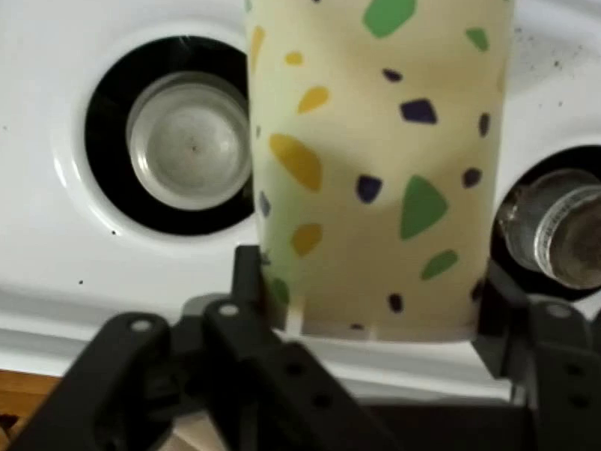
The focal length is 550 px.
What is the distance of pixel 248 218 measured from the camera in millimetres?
297

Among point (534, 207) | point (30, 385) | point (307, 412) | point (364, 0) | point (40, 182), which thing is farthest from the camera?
point (30, 385)

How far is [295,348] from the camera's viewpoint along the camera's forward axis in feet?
0.331

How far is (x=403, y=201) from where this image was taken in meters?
0.127

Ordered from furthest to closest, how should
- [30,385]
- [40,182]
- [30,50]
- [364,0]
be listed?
[30,385] > [40,182] > [30,50] > [364,0]

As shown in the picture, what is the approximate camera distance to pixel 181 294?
1.003 feet

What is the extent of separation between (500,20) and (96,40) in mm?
192

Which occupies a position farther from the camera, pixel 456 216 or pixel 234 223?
pixel 234 223

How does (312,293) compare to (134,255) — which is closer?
(312,293)

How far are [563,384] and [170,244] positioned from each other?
0.230m

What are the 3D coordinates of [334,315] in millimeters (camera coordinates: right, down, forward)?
(8, 22, 134)

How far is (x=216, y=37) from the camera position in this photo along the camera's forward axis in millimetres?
261

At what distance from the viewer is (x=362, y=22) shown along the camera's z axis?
0.118 m

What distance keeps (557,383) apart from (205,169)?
203 mm

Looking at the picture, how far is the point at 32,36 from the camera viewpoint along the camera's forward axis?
0.799ft

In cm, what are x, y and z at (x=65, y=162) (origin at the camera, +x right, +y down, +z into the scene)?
(-11.8, -3.2, 26.8)

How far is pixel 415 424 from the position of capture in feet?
0.303

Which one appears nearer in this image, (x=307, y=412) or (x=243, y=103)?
(x=307, y=412)

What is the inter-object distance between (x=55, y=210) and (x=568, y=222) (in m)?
0.266

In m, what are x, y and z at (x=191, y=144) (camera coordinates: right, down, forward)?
(-0.053, -0.040, 0.264)

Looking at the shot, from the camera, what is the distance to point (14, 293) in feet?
0.933

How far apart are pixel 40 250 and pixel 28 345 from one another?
0.050 meters
